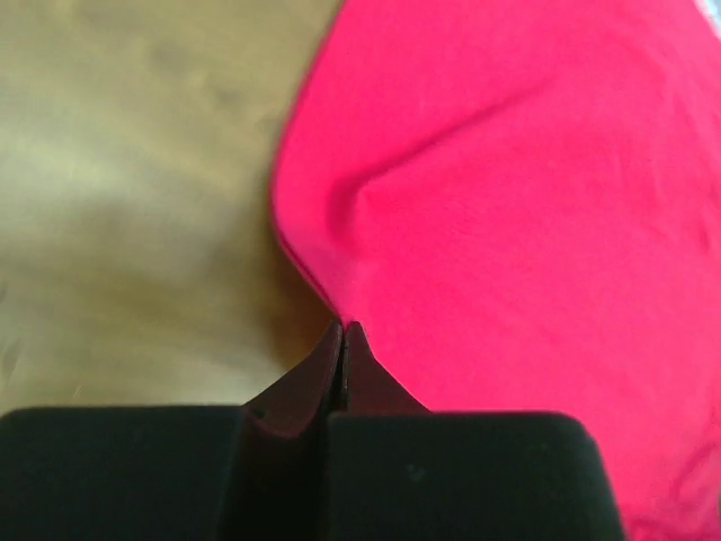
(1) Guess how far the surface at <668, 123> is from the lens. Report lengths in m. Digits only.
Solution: 0.365
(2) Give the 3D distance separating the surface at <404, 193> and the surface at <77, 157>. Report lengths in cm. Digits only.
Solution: 15.1
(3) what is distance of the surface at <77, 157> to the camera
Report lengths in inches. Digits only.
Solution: 6.4
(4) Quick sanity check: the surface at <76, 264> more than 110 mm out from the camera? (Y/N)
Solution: Y
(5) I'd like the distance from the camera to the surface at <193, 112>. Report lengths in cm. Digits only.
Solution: 18.3
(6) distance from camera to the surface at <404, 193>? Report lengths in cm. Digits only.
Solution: 24.1
